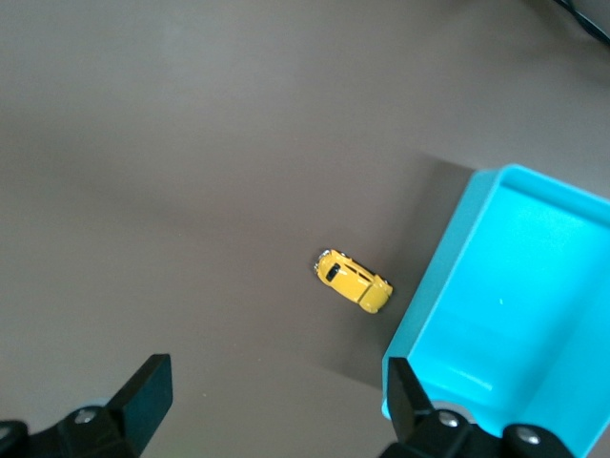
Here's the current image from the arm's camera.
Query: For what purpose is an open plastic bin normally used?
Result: It is normally used for storing or carrying items.
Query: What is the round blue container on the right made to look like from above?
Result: The container is rectangular, not round.
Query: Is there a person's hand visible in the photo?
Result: No, none is visible.
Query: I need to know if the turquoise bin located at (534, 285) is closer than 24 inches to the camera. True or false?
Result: true
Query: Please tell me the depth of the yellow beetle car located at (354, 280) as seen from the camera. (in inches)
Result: Somewhere near 18.7 inches.
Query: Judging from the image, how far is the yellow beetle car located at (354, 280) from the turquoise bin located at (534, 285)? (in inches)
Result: About 9.6 inches apart.
